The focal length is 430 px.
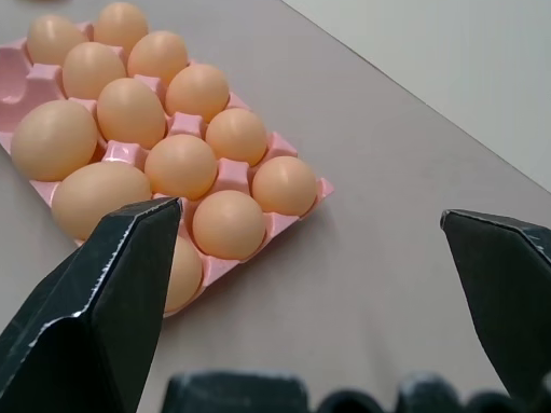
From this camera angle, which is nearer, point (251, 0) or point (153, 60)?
point (153, 60)

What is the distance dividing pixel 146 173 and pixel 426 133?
23.4 cm

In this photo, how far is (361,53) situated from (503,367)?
385 mm

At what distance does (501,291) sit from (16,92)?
328 mm

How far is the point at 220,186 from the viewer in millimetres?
250

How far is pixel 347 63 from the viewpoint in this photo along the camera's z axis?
0.403 meters

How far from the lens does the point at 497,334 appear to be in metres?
0.081

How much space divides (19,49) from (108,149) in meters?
0.118

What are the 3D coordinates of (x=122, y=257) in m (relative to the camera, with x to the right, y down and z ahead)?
(-0.024, 0.008, 0.066)

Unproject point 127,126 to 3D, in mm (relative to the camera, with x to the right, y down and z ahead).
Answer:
(-88, -48, 256)

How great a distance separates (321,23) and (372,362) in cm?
34.8

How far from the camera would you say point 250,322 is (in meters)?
0.231

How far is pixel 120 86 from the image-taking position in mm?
258

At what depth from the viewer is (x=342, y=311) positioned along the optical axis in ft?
0.792

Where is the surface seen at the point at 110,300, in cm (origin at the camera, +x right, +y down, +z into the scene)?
(-2.4, 1.3, 6.2)

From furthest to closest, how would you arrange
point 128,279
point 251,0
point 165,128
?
1. point 251,0
2. point 165,128
3. point 128,279

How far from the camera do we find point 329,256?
0.264m

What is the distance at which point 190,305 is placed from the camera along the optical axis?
234 mm

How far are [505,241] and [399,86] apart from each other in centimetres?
34.5

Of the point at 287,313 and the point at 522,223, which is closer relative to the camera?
the point at 522,223

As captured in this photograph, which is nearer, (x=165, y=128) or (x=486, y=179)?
(x=165, y=128)

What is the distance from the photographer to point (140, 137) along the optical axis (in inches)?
10.22

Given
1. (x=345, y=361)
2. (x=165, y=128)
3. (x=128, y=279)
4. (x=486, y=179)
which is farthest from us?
(x=486, y=179)
